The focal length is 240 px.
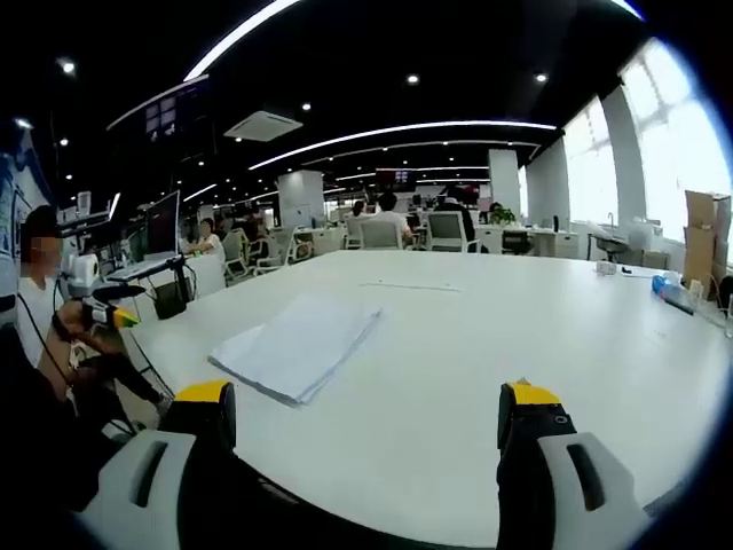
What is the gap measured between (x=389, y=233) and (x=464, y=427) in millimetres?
2465

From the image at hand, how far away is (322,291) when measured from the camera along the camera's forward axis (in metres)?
0.665

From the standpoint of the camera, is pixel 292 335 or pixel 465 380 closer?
pixel 465 380

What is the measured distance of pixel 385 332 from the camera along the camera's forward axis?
1.355ft

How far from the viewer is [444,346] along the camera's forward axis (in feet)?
1.151

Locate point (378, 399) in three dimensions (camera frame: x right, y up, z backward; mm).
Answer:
(13, -140, -254)

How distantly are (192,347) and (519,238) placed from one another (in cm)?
424.6

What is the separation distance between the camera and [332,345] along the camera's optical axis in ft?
1.223

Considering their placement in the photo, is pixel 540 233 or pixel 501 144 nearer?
pixel 540 233

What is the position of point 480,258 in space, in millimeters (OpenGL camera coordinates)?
(497, 87, -972)

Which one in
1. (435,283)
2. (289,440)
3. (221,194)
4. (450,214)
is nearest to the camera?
(289,440)

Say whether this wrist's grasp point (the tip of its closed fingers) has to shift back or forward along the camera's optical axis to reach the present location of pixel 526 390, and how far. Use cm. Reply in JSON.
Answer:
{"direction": "back", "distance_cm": 4.5}

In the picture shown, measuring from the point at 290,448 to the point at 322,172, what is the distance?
6.123 meters

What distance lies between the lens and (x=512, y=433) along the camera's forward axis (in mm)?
64

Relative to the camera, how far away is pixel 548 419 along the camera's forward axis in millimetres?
62

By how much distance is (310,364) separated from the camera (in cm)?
32.0

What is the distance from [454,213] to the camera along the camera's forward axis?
2373 millimetres

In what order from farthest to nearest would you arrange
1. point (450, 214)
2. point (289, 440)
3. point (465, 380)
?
1. point (450, 214)
2. point (465, 380)
3. point (289, 440)

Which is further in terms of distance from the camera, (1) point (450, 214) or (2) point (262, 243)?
(2) point (262, 243)

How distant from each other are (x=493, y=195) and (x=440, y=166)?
5.204ft

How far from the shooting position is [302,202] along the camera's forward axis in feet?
17.454

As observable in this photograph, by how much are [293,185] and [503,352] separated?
574.6cm

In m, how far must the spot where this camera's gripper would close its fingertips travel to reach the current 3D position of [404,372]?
0.189

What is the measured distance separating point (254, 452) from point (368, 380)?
16.6cm

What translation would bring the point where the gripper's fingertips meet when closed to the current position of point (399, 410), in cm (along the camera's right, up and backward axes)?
(2.4, -8.9, -10.5)

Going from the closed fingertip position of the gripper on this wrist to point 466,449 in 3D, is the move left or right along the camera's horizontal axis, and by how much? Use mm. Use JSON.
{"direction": "right", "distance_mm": 81}

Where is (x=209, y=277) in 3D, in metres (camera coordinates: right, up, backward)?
(-1.533, 0.003, -1.981)
